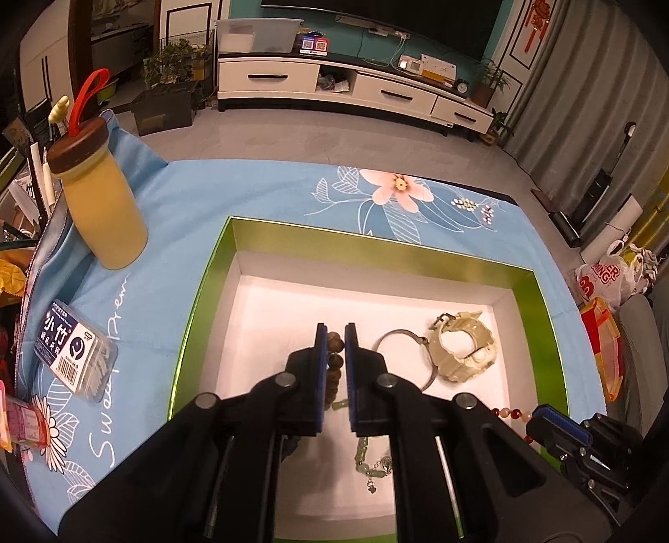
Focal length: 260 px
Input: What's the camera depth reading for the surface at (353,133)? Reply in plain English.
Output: The camera sees the surface at (353,133) at a depth of 139 cm.
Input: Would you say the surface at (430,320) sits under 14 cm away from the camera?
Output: no
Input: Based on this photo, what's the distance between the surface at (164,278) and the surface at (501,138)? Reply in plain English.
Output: The Euclidean distance from the surface at (164,278) to the surface at (501,138) measures 287 cm.
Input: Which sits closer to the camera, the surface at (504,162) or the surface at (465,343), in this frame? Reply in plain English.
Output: In the depth comparison of the surface at (504,162) and the surface at (465,343), the closer one is the surface at (465,343).
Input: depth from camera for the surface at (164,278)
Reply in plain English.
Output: Relative to the camera, the surface at (164,278) sits at a depth of 20 cm.
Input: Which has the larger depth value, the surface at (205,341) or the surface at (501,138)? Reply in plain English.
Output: Comparing how far the surface at (205,341) and the surface at (501,138) are from the camera, the farther is the surface at (501,138).
